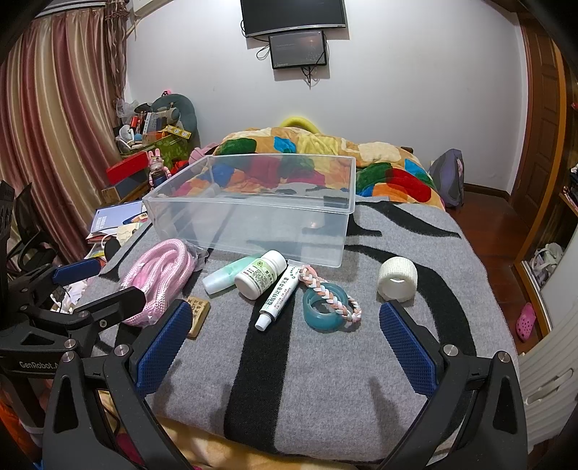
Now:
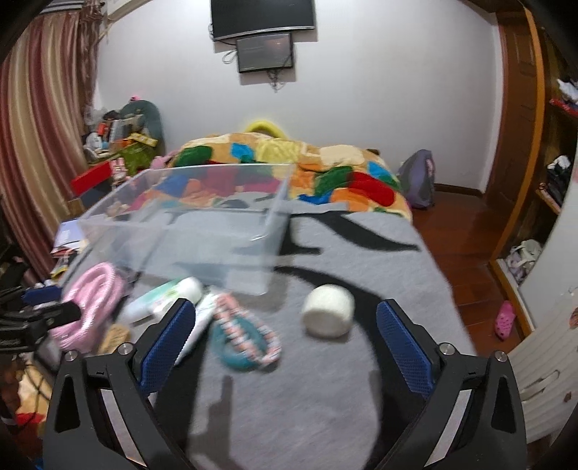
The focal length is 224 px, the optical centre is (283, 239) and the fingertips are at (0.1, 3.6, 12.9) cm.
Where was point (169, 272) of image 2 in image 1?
[243, 249]
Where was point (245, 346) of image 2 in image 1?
[337, 306]
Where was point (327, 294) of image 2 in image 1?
[400, 262]
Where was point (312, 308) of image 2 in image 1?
[389, 274]
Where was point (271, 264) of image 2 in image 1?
[342, 242]
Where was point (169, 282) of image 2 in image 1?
[248, 256]
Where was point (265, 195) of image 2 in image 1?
[314, 186]
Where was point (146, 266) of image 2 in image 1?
[216, 243]
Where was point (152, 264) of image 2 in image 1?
[223, 242]
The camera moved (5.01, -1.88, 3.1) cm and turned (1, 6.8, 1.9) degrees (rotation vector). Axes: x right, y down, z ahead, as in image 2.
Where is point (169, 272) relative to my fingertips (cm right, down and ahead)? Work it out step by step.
In image 1: (243, 249)
Lens distortion: too large to triangulate
Depth by eye ≈ 21.5 cm
Right of the camera ≈ -12.2 cm
Down from the camera ≈ 3.5 cm
From the fingertips = (right, down, depth) - fingertips = (-12.2, 3.5, 21.5) - (0.1, 3.6, 12.9) = (-12.3, -0.1, 8.6) cm
Between the fingers? no
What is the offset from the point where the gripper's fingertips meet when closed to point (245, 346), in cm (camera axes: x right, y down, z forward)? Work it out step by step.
In image 1: (337, 306)
Lens distortion: too large to triangulate
Depth by eye ≈ 13.9 cm
Right of the camera ≈ -2.6 cm
Down from the camera ≈ 7.3 cm
From the fingertips = (right, down, depth) - fingertips = (-2.6, 7.3, 13.9) - (0.1, 3.6, 12.9) = (-2.7, 3.7, 1.0) cm
Between the fingers? no
